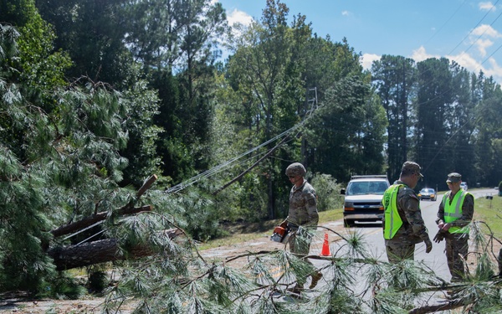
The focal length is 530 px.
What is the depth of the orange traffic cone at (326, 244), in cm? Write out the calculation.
Endpoints: (325, 232), (327, 256)
Actual size ~ 30.3 cm
Size in the image = sqrt((327 - 325)**2 + (256 - 232)**2) = 24 px
Distance from the camera = focal length * actual size / size in the image = 530 * 30.3 / 24 = 669.1 cm
